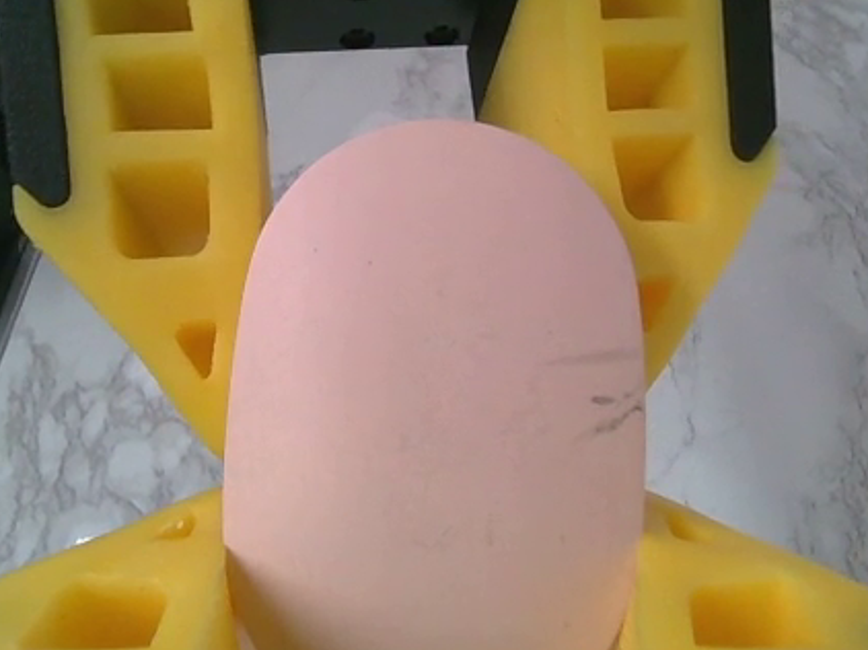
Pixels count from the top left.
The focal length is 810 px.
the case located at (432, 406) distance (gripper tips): 2.5 centimeters
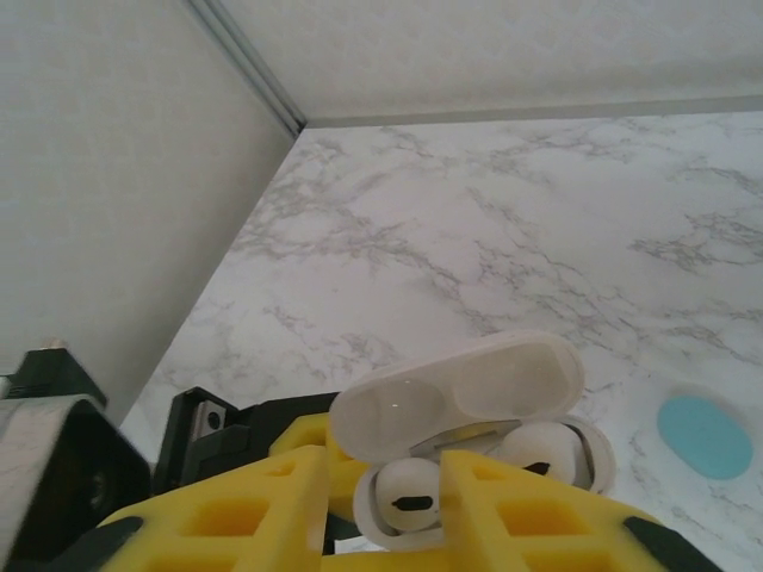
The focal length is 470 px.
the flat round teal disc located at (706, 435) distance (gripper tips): 32.4 centimeters
